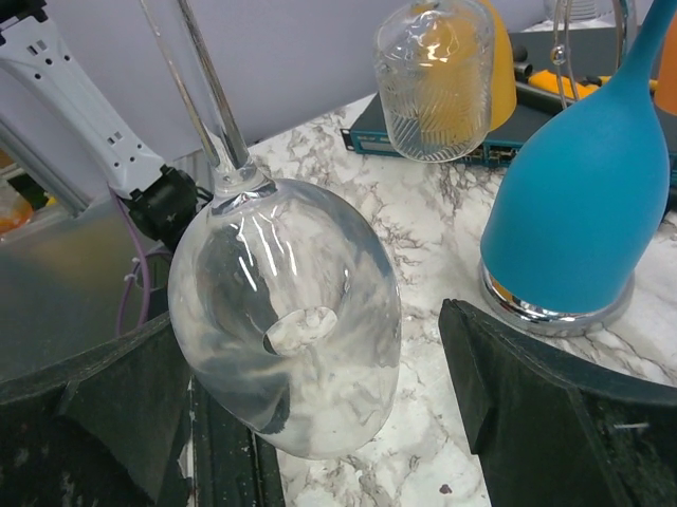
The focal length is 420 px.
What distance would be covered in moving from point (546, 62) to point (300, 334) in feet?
2.196

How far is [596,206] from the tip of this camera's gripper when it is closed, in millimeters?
137

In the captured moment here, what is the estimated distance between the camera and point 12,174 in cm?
84.1

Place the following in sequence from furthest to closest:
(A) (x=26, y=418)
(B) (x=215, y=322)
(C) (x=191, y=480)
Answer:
1. (C) (x=191, y=480)
2. (B) (x=215, y=322)
3. (A) (x=26, y=418)

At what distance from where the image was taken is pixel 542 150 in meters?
0.202

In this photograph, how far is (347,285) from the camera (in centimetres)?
9.8

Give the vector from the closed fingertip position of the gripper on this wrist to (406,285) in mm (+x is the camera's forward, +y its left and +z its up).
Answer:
(338, -82, -15)

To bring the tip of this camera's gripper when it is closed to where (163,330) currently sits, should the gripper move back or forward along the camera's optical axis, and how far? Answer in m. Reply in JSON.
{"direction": "back", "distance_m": 0.032}

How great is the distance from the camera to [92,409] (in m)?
0.082

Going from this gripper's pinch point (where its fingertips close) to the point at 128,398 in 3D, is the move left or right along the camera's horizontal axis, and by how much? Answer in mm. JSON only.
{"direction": "left", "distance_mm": 44}

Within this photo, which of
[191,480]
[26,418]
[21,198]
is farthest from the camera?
[21,198]

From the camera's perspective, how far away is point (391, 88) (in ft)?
0.759

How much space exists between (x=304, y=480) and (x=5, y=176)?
2.846 ft

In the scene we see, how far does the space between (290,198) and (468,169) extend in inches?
20.81

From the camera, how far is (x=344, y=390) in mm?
105

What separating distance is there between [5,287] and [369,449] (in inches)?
28.22

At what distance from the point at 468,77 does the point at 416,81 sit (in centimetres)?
2.9

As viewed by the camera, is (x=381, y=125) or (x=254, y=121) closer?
(x=381, y=125)

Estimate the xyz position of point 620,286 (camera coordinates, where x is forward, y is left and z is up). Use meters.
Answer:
(0.227, -0.154, -0.017)

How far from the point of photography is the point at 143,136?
2.577ft

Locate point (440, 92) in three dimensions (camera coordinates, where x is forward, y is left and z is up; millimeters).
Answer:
(224, -54, 89)

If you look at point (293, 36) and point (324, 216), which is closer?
point (324, 216)

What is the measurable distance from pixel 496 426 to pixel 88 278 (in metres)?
0.727

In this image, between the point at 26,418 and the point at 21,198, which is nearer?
the point at 26,418

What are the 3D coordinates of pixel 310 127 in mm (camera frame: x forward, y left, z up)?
(772, 58, 241)

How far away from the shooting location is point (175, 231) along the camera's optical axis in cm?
55.5

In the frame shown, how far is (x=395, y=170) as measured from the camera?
62.3 cm
